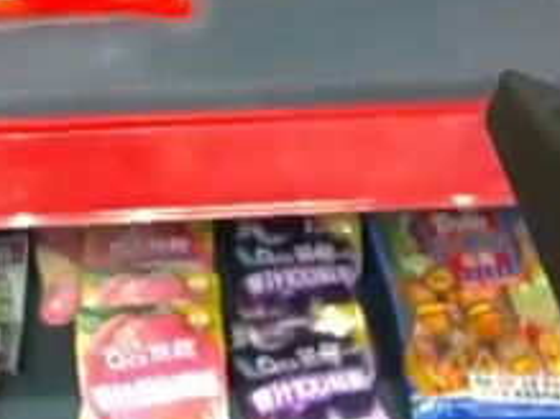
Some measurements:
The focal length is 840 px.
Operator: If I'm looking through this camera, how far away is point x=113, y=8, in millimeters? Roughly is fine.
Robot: 312 millimetres.
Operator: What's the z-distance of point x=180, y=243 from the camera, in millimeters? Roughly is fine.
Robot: 717 millimetres.
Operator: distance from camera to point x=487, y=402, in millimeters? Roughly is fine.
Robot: 672 millimetres.
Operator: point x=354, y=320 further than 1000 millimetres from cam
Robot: No.
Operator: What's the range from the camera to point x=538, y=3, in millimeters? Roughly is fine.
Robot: 352 millimetres.
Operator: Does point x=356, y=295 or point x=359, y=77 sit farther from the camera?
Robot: Point x=356, y=295.
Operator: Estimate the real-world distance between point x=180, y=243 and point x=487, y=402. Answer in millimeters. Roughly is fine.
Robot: 261 millimetres.
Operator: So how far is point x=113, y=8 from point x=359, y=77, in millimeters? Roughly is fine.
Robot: 95 millimetres.
